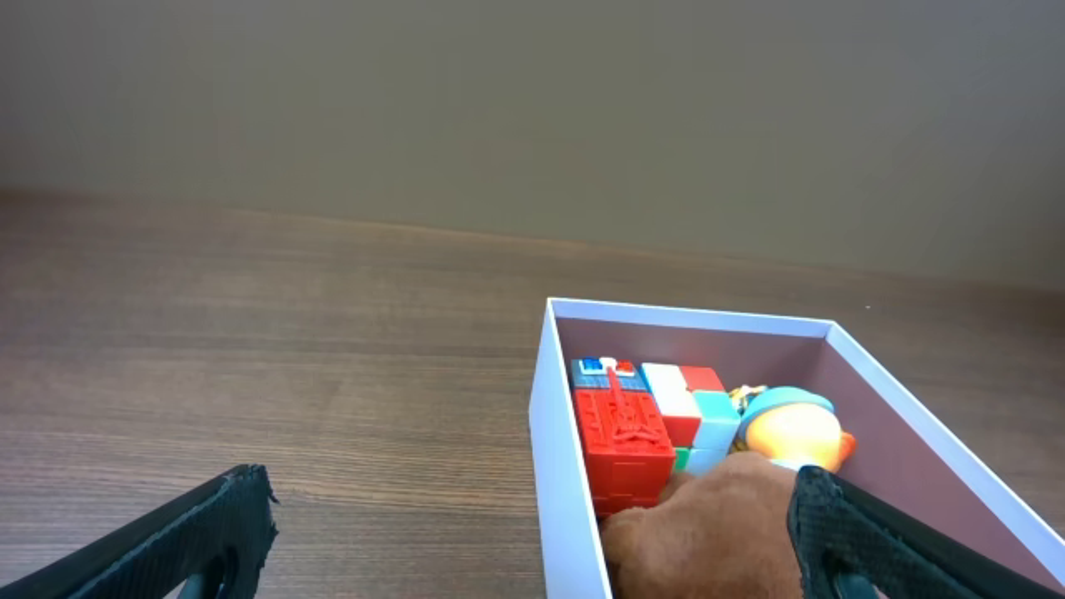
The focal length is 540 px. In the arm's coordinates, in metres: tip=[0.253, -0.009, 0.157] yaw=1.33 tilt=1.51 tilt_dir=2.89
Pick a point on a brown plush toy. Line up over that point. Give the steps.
Brown plush toy: pixel (693, 548)
Going straight down, the gripper lands: below the picture
Gap right in the picture: about 0.076 m
Gap up in the picture: about 0.065 m
Picture right, in the arm's axes = (cos(yaw), sin(yaw)) = (cos(1.33), sin(1.33)) = (0.238, 0.971)
Picture up, in the arm's axes = (-sin(yaw), cos(yaw)) = (-0.971, 0.238)
Move = gap right * picture right + gap up * picture up = 0.076 * (0.238, 0.971) + 0.065 * (-0.971, 0.238) = (-0.045, 0.089) m
New position = tip + move = (0.253, -0.009) + (-0.045, 0.089) = (0.208, 0.080) m
Length of the move = sqrt((-0.045)^2 + 0.089^2) = 0.100 m
Lined up already (within 0.02 m)? 0.100 >= 0.02, so no
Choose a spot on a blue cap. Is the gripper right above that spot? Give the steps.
Blue cap: pixel (782, 396)
Going straight down, the gripper lands: below the picture
Gap right in the picture: about 0.159 m
Gap up in the picture: about 0.175 m
Picture right, in the arm's axes = (cos(yaw), sin(yaw)) = (cos(1.33), sin(1.33)) = (0.238, 0.971)
Picture up, in the arm's axes = (-sin(yaw), cos(yaw)) = (-0.971, 0.238)
Move = gap right * picture right + gap up * picture up = 0.159 * (0.238, 0.971) + 0.175 * (-0.971, 0.238) = (-0.132, 0.196) m
New position = tip + move = (0.253, -0.009) + (-0.132, 0.196) = (0.121, 0.187) m
Length of the move = sqrt((-0.132)^2 + 0.196^2) = 0.236 m
Lined up (within 0.02 m)? 0.236 >= 0.02, so no
